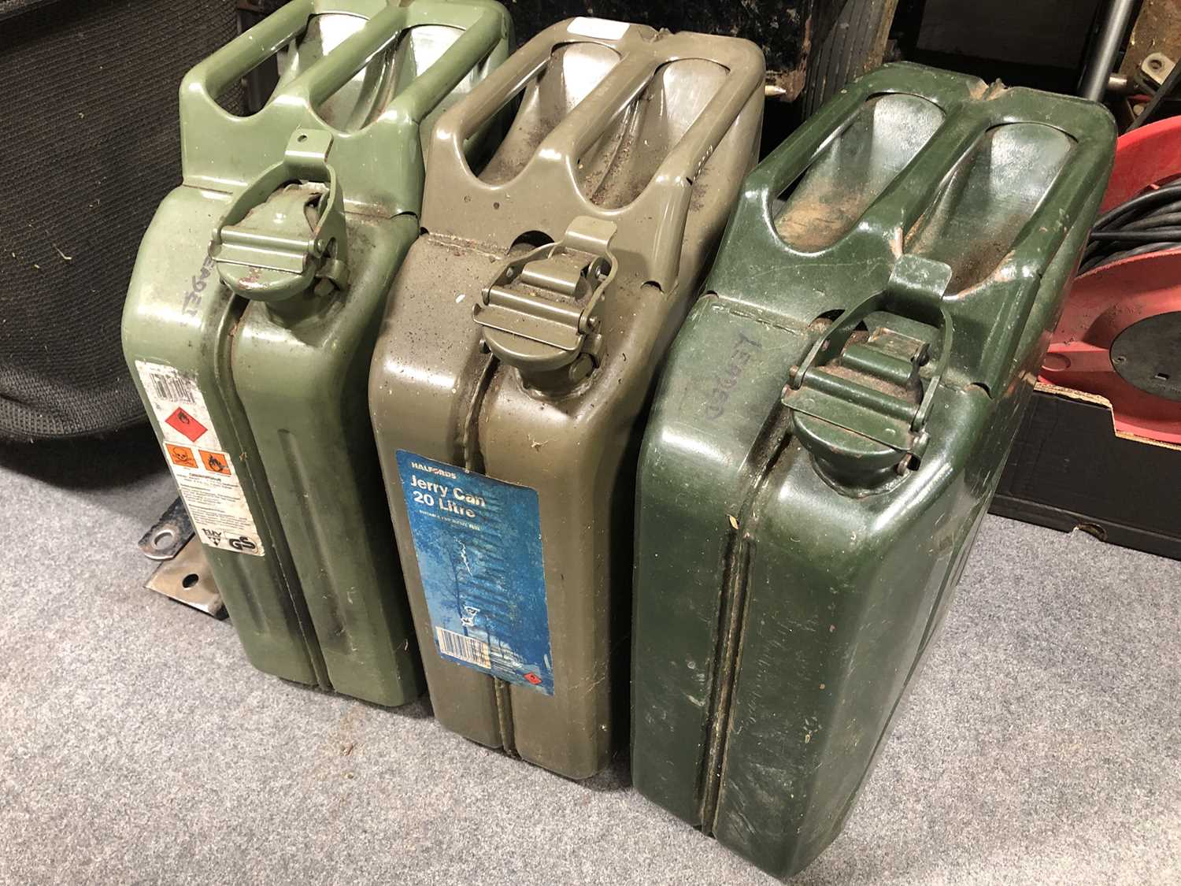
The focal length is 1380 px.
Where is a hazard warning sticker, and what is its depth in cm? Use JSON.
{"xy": [200, 460], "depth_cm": 87.2}
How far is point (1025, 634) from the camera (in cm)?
107.7
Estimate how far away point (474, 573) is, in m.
0.835
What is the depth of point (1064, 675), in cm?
104.8
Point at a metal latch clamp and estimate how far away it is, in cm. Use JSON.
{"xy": [887, 359], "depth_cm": 68.4}
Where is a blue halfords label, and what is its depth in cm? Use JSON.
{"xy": [481, 569], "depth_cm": 82.9}
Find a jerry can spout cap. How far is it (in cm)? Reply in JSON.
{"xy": [286, 227], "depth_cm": 76.1}
